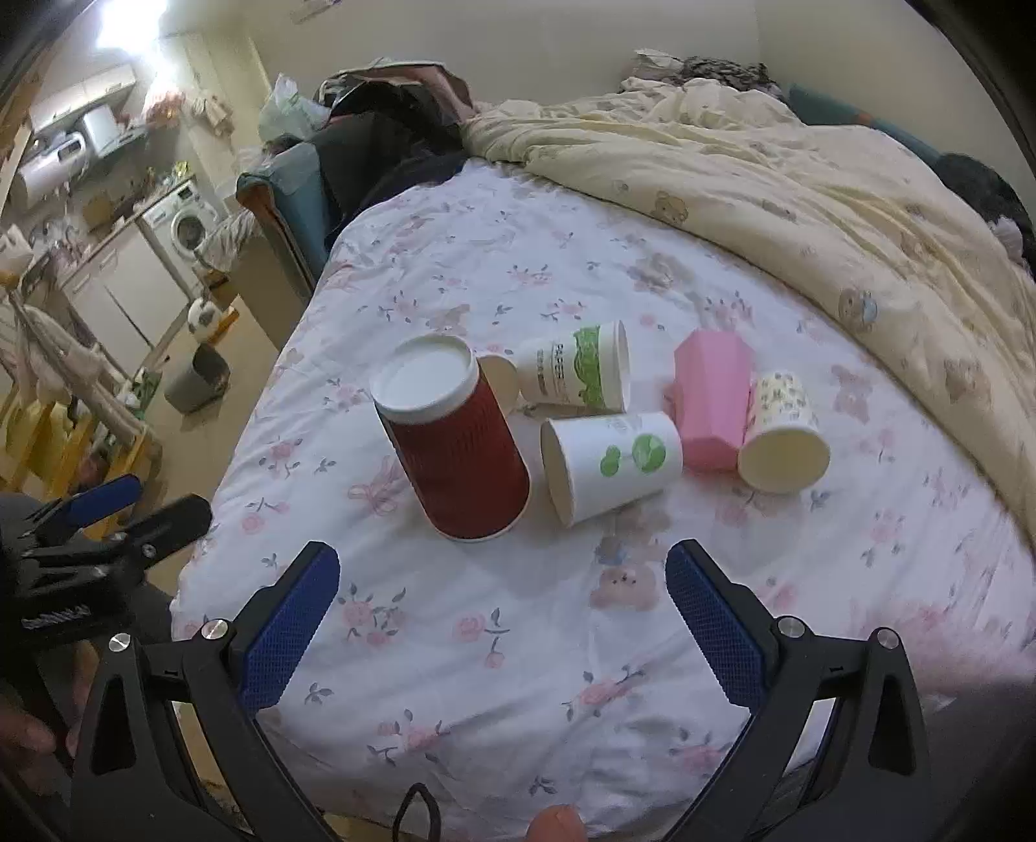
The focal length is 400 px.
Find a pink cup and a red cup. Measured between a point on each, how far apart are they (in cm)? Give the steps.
Pink cup: pixel (708, 409), depth ≈ 25.0 cm
Red cup: pixel (454, 447), depth ≈ 20.8 cm
Gap in the image plane ≈ 17.0 cm
Depth gap = 25.0 - 20.8 = 4.2 cm
Distance = √(gap in the image plane² + depth gap²) = √(17.0² + 4.2²) = 17.5 cm
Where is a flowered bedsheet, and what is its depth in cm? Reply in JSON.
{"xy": [493, 655], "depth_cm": 21.7}
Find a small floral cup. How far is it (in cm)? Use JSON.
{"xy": [779, 428], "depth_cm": 20.9}
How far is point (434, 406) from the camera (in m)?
0.190
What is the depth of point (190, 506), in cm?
12.5
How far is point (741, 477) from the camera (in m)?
0.259
